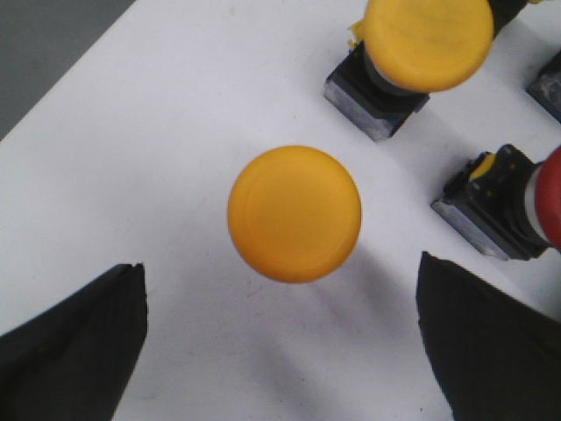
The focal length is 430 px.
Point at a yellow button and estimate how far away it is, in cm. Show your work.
Position in the image: (294, 201)
Endpoints: (294, 146), (294, 281)
Span in the image = 281 - 146 = 135 px
Physical span ≈ 3.8 cm
Depth = focal length × physical span / span in the image = 430 × 3.8 / 135 = 12.1 cm
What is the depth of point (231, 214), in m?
0.120
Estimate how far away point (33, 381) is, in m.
0.065
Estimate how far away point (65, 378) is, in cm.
7.3
